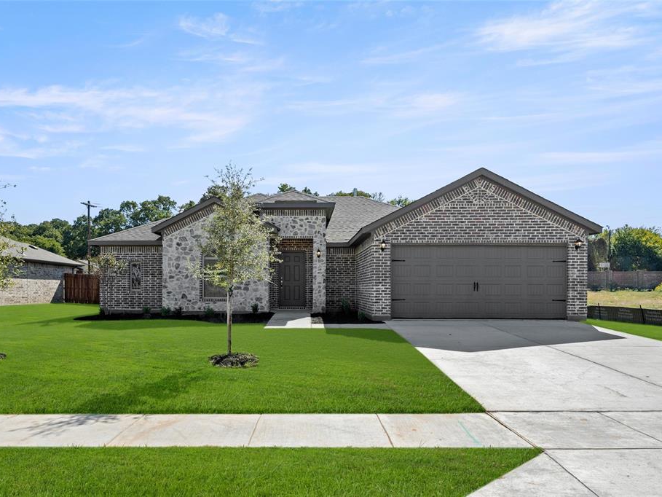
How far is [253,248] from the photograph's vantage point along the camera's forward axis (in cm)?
982

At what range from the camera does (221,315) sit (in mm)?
17520

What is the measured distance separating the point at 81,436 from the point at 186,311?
1356cm

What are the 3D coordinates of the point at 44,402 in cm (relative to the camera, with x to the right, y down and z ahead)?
(-395, 212, 634)

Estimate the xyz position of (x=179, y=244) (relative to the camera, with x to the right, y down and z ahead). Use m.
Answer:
(-5.99, -0.16, 18.24)

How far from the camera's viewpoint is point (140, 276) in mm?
20229

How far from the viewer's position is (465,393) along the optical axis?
6.90 metres

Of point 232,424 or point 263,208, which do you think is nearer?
point 232,424

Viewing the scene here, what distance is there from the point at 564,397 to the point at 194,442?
526 centimetres

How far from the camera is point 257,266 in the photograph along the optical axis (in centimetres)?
932

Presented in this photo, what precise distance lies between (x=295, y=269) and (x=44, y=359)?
12.0 m

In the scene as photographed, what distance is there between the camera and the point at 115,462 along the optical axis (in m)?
4.42

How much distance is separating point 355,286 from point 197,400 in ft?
44.9

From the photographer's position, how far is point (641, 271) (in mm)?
52087

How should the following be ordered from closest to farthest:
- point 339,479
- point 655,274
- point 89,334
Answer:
point 339,479 → point 89,334 → point 655,274

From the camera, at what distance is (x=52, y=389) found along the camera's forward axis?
6.94m

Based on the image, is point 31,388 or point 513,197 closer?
point 31,388

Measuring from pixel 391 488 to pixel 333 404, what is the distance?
2370mm

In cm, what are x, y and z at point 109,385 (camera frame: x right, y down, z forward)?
(-345, 213, 719)

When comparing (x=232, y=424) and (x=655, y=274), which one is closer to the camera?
(x=232, y=424)

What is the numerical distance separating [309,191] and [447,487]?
4685cm

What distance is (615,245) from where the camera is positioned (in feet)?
236

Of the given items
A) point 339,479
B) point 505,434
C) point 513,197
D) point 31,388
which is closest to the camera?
point 339,479
